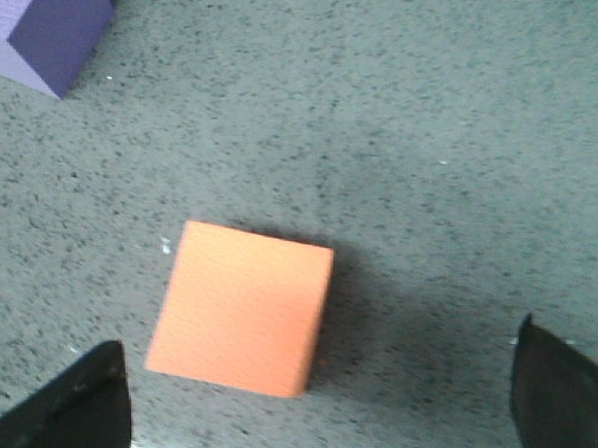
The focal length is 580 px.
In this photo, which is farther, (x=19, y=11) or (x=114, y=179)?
(x=114, y=179)

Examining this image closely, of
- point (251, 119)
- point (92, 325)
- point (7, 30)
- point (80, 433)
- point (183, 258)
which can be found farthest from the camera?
point (251, 119)

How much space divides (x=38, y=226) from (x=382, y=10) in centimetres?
21.7

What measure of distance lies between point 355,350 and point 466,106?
141 mm

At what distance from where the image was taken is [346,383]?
0.28 m

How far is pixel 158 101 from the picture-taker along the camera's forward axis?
314 mm

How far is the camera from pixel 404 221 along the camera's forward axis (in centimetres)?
29.5

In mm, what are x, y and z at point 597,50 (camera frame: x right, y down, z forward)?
(163, -95, 315)

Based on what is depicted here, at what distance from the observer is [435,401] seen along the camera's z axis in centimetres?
27.3

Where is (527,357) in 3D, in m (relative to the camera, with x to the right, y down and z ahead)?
(0.042, 0.025, 0.107)

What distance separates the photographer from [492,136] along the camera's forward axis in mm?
305

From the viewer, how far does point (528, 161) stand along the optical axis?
0.30 metres

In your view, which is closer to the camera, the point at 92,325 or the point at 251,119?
the point at 92,325

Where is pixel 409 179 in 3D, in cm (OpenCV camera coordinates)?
(5.7, -2.3, 30.0)

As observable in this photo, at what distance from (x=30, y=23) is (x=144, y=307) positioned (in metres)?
0.14

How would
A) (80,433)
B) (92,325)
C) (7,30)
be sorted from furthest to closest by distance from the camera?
(92,325) > (7,30) > (80,433)

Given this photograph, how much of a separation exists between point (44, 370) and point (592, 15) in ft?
1.12

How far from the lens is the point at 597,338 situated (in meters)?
0.28

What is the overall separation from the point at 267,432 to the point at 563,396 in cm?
19.9

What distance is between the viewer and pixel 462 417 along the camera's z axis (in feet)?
0.89

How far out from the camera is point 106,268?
29.4cm

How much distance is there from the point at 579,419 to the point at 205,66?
274 mm
